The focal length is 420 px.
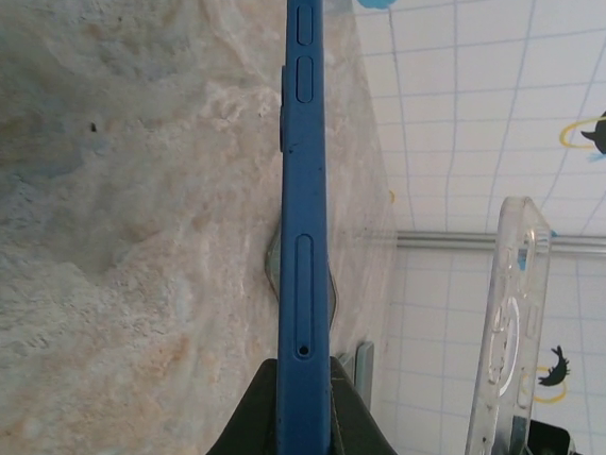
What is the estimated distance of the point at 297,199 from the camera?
78 mm

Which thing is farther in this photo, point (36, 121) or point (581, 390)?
point (581, 390)

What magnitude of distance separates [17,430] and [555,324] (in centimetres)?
94.3

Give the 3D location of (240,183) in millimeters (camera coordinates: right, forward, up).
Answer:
(-35, 235, 25)

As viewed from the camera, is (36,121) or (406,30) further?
(406,30)

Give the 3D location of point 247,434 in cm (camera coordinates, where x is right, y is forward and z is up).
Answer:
(-0.8, 6.1, -3.1)

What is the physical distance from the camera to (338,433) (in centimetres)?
6.2

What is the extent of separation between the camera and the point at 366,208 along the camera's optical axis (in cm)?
58.8

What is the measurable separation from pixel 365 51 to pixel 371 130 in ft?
0.349

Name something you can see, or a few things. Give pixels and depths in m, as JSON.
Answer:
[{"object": "slim blue phone", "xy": [302, 194], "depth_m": 0.078}, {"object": "marbled grey table", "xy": [115, 245], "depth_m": 0.147}]

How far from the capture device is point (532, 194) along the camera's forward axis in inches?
30.39

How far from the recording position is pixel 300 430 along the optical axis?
63 mm

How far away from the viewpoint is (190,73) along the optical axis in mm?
187

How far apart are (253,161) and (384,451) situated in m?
0.209

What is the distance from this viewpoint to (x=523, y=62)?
1.737ft

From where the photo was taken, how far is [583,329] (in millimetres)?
819

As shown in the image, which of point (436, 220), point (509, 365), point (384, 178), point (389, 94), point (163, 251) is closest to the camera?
point (163, 251)

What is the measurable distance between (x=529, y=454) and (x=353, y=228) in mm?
317
